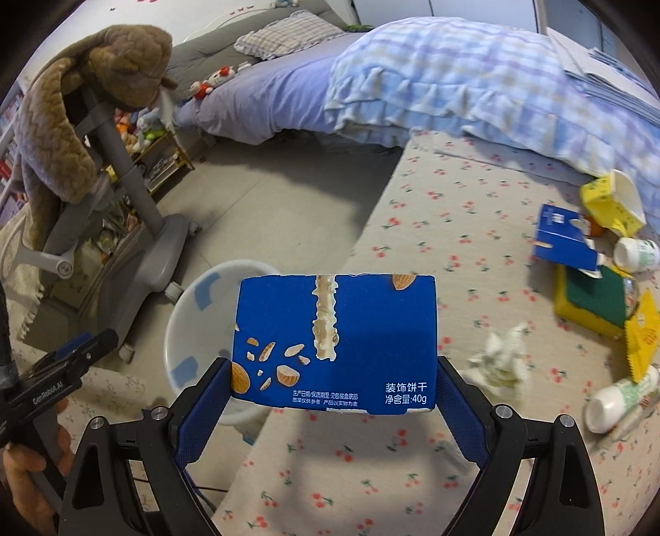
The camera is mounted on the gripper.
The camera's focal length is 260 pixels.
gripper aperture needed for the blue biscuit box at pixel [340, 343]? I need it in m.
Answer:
0.056 m
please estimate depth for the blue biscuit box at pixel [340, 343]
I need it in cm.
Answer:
10.2 cm
